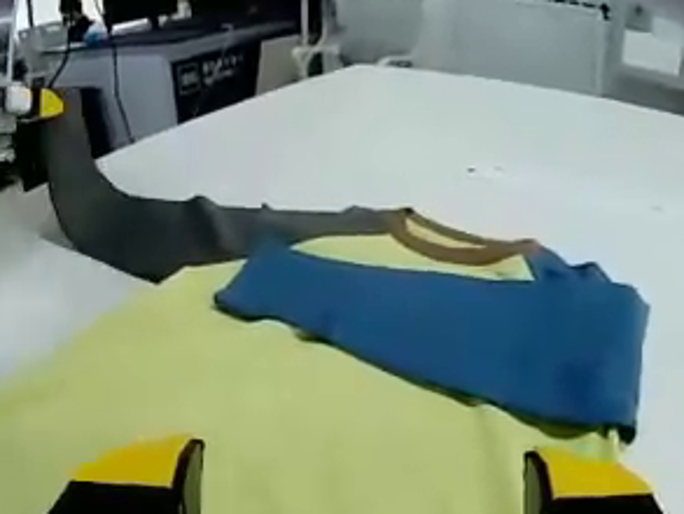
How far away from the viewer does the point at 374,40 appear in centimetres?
229.9

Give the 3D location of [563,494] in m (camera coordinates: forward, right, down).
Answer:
(0.080, 0.042, 0.046)

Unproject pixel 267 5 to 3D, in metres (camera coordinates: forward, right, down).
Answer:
(2.535, -0.429, -1.426)

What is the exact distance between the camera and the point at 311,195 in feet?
1.679

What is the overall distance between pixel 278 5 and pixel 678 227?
263.2 cm

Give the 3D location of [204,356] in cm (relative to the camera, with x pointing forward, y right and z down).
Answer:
(30.1, -8.7, 6.4)

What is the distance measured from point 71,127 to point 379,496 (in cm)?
42.6

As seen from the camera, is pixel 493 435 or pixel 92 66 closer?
pixel 493 435

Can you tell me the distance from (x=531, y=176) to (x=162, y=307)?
0.430 metres

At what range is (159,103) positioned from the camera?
2.111m

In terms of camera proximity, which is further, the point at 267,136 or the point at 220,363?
the point at 267,136

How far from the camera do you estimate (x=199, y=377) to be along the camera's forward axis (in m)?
0.286

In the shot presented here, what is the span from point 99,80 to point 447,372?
2.534 meters

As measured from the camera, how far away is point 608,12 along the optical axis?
205.6 centimetres

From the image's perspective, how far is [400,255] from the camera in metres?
0.397

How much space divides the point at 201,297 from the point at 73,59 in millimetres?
2580

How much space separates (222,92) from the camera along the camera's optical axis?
2.310 metres

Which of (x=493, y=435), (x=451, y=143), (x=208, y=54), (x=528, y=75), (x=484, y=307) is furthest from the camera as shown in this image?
(x=208, y=54)

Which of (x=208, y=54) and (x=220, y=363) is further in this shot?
(x=208, y=54)

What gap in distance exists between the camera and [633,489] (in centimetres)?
7.6

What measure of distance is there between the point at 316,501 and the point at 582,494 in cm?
16.5

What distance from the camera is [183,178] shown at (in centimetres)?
56.2

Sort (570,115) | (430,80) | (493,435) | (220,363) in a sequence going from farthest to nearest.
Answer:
(430,80) > (570,115) > (220,363) > (493,435)
